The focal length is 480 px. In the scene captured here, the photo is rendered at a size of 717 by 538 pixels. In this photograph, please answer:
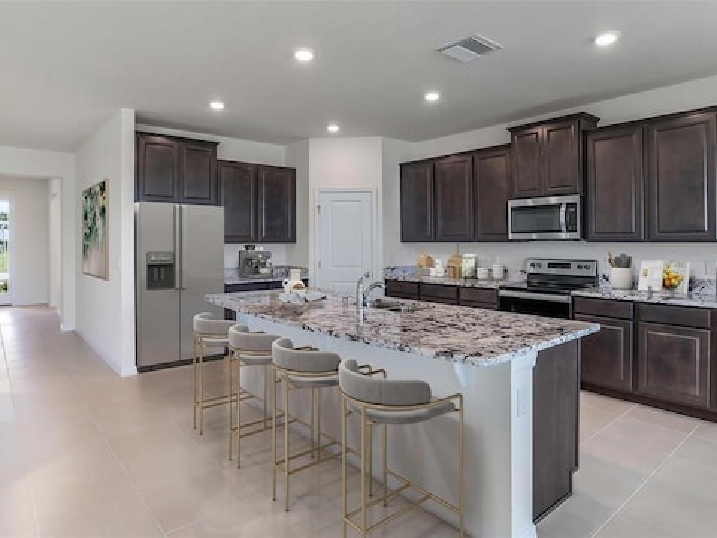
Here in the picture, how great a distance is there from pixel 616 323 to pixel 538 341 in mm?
2285

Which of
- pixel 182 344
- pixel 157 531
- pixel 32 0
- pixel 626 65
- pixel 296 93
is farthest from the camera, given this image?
pixel 182 344

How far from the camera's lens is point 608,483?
8.60 ft

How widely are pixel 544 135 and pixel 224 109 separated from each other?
314 cm

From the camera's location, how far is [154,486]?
2700mm

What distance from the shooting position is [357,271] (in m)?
6.06

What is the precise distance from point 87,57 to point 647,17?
12.1 feet

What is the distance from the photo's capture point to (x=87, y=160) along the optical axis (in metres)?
6.28

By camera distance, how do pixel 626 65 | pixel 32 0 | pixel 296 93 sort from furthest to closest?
pixel 296 93 > pixel 626 65 > pixel 32 0

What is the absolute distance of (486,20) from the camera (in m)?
2.85

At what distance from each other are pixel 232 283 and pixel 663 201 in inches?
174

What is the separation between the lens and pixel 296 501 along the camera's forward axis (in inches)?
99.0

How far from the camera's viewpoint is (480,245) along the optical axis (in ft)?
18.6

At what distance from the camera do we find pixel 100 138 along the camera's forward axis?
5554 millimetres

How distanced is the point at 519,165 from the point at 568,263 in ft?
3.63

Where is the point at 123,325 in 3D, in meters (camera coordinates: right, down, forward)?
(-2.36, 0.56, 4.89)

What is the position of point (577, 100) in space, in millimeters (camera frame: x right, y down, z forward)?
(2054, -1574, 4421)

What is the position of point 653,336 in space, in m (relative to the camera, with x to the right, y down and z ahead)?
(2.30, 0.53, 3.66)

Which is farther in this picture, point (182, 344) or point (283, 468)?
point (182, 344)

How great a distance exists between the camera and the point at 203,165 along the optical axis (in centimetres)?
550

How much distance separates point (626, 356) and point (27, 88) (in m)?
5.51

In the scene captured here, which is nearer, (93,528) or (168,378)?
(93,528)

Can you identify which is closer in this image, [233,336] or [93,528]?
[93,528]
